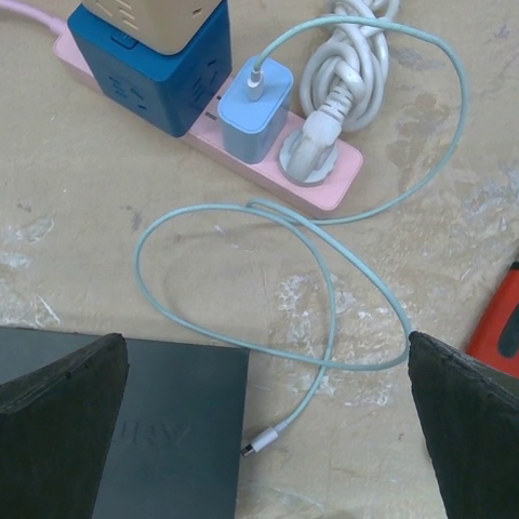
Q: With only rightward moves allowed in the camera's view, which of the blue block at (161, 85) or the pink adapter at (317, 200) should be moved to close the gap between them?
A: The blue block
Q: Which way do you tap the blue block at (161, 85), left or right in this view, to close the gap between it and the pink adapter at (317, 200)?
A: Right
